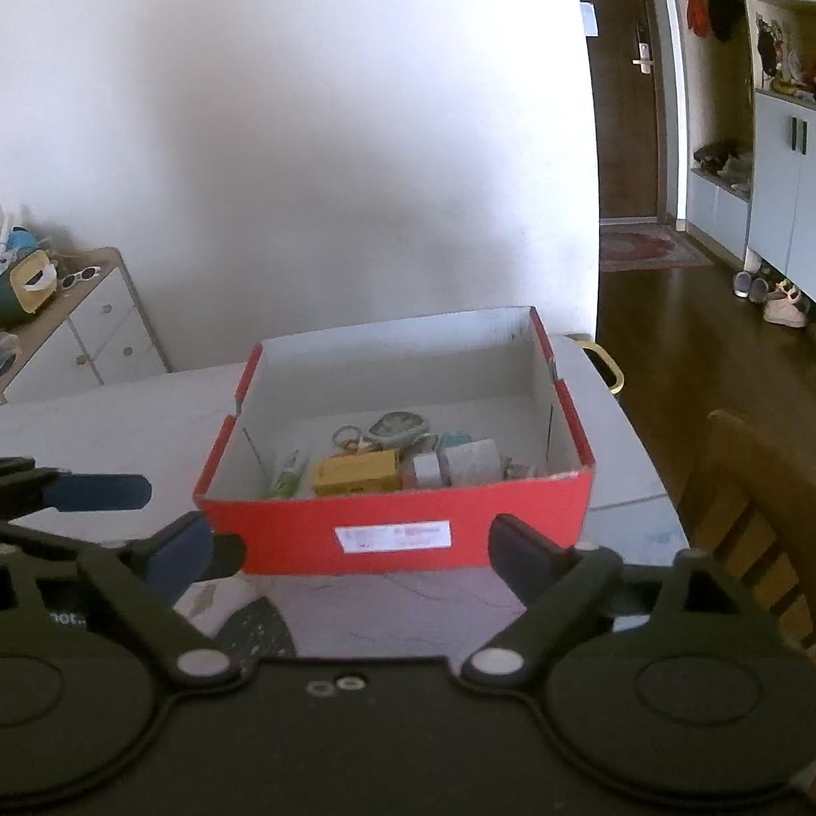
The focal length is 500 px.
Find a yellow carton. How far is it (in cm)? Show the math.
Position in the image: (356, 473)
Endpoints: (312, 476), (398, 470)
Size in pixels = sqrt((398 - 312)**2 + (476 - 470)**2) = 86 px
Physical size ~ 7.1 cm
Distance = focal length * physical size / size in pixels = 500 * 7.1 / 86 = 41.3 cm
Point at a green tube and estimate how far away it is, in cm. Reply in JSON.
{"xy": [290, 473], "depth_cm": 47.6}
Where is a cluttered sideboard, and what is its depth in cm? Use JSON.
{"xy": [96, 329], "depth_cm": 111.8}
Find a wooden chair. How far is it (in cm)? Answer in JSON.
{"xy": [764, 516], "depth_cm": 35.5}
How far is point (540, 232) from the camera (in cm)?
115.8
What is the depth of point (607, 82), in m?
2.029
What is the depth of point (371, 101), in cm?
98.4
